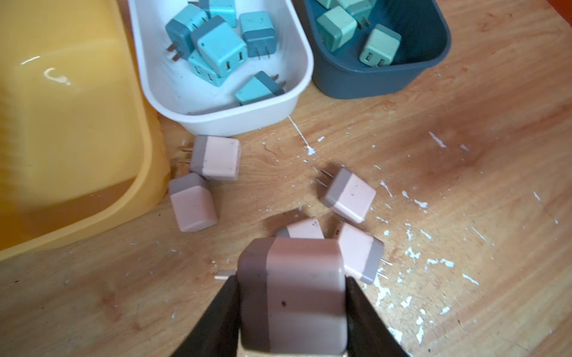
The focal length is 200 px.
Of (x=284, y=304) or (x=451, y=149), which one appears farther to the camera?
(x=451, y=149)

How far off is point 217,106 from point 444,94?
1.037 ft

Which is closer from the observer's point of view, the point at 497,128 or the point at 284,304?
the point at 284,304

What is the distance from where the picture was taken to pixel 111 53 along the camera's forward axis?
25.0cm

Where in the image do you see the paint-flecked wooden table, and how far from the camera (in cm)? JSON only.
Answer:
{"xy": [463, 123], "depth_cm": 27.7}

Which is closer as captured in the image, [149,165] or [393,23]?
[149,165]

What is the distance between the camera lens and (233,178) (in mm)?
212

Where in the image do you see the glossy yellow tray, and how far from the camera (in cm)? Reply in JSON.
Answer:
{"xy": [145, 139], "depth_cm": 16.1}

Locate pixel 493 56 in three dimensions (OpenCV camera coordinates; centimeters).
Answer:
(32.5, -17.3, 31.8)

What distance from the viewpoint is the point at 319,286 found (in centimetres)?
7.7

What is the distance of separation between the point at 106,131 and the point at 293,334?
27.4 cm

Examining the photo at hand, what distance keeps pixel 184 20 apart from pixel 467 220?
1.298 feet

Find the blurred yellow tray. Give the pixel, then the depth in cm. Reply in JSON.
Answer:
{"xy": [77, 123], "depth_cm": 22.4}

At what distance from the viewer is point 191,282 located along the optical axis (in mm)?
196

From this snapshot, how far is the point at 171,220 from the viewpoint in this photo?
0.210 metres

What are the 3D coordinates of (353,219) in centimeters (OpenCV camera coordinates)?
(6.6, 4.5, 20.6)

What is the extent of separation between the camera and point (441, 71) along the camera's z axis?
0.300 meters

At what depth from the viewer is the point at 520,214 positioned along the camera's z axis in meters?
0.246

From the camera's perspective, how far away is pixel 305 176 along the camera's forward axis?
0.236 m

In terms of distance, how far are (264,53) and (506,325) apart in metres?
0.401
